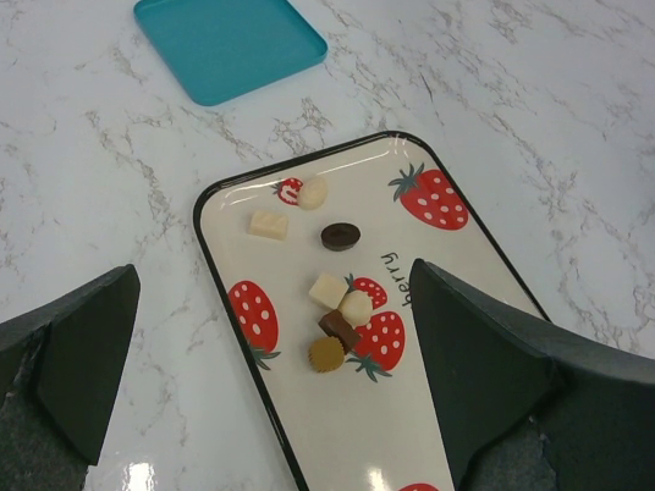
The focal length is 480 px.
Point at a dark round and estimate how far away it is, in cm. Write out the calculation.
Position in the image: (339, 236)
Edge pixels: (322, 236), (359, 236)
Apparent span = 359 - 322 = 37 px
Physical span ≈ 3.5 cm
Distance = focal length × physical span / apparent span = 480 × 3.5 / 37 = 45.4 cm
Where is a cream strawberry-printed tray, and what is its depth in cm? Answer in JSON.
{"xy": [356, 425], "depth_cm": 38.2}
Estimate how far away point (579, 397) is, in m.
0.066
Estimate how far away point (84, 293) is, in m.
0.115
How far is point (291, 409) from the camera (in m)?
0.382
